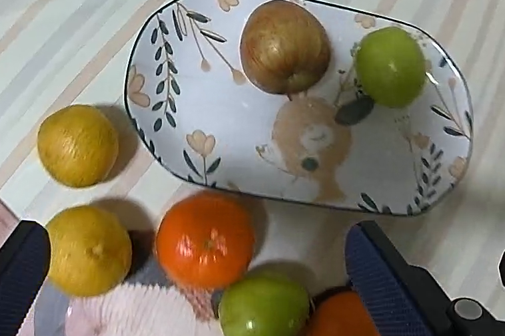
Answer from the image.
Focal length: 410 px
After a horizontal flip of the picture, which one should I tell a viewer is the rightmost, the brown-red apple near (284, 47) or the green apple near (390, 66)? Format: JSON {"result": "the brown-red apple"}
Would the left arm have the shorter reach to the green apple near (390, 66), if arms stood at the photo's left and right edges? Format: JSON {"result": "no"}
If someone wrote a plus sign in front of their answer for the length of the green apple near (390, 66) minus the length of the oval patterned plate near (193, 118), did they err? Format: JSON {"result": "yes"}
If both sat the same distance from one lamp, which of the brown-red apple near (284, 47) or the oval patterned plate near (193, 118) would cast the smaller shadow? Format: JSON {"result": "the brown-red apple"}
